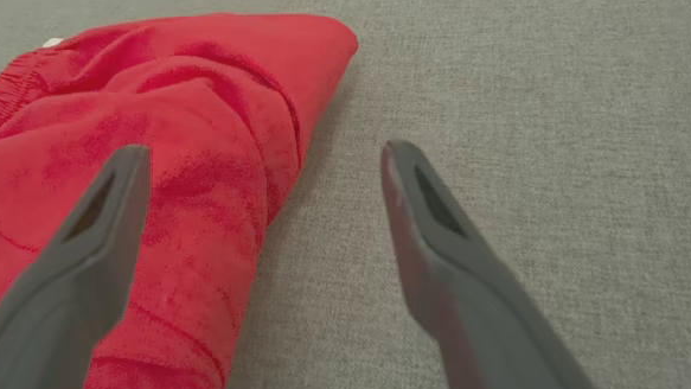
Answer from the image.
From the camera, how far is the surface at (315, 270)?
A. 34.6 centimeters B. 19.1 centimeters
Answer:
B
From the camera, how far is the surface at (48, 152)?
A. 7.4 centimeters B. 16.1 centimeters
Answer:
B
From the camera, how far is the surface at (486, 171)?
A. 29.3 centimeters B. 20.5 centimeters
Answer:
B
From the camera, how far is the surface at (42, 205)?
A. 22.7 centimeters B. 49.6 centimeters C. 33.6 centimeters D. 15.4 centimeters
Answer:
D
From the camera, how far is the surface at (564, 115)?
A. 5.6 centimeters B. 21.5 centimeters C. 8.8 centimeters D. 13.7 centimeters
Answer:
B
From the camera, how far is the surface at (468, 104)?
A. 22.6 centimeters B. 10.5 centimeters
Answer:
A
